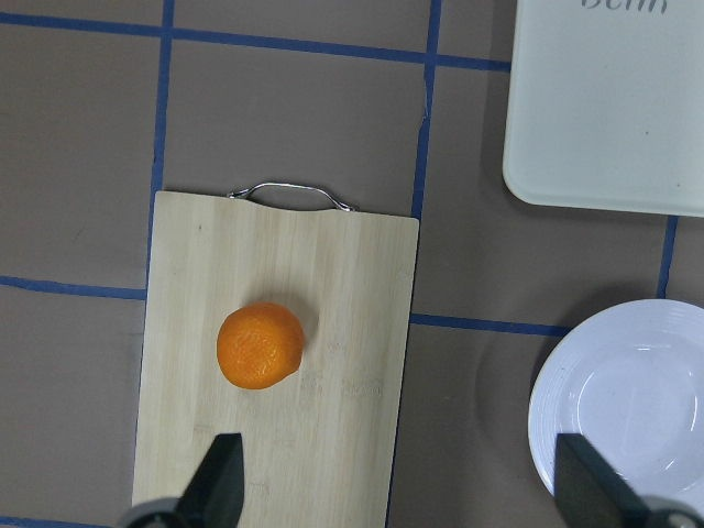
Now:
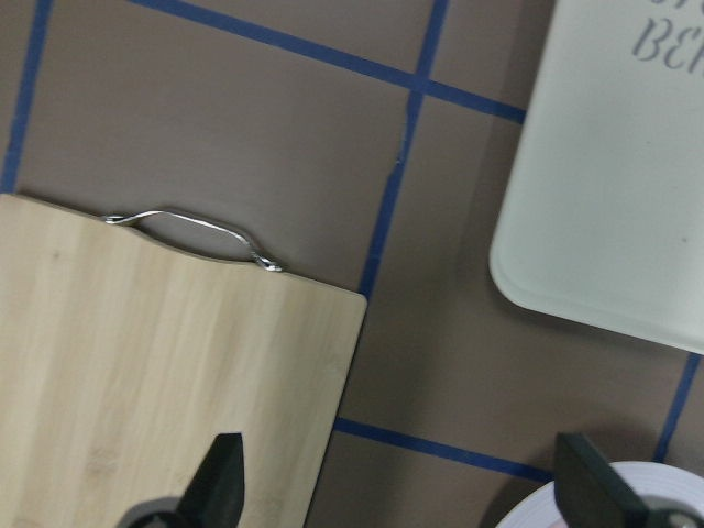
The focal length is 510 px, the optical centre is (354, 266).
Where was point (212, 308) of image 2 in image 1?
[312, 245]
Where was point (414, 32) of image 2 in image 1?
[419, 23]
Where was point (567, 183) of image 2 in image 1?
[550, 109]
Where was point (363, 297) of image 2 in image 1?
[416, 220]
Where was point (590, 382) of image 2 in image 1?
[596, 254]
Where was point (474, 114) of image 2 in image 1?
[473, 73]
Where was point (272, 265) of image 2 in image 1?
[348, 208]
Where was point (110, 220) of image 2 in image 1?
[232, 196]
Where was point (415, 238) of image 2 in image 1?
[446, 170]
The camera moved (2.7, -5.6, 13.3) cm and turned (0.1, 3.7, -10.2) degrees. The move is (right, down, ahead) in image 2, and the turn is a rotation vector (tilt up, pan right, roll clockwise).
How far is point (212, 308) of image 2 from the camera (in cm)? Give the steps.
Match in image 1: (312, 245)
Lens distortion: small
With the camera's turn undone = (312, 245) rotated by (-0.1, -3.7, 10.2) degrees = (283, 236)
Disparity in y = 236 − 308 = -72 px
Pixels from centre = 236 − 266 = -30 px
Depth = (focal length × move down − pixels from centre × move ahead) ÷ disparity = (510 × (-5.6) − (-30) × 13.3) ÷ (-72) = (-2856 − (-399)) ÷ (-72) = -2457 ÷ (-72) = 34.1 cm
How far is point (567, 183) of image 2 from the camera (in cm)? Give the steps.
Match in image 1: (550, 109)
Lens distortion: small
With the camera's turn undone = (550, 109) rotated by (-0.1, -3.7, 10.2) degrees = (537, 147)
Disparity in y = 147 − 183 = -36 px
Pixels from centre = 147 − 266 = -119 px
Depth = (focal length × move down − pixels from centre × move ahead) ÷ disparity = (510 × (-5.6) − (-119) × 13.3) ÷ (-36) = (-2856 − (-1582.7)) ÷ (-36) = -1273.3 ÷ (-36) = 35.4 cm
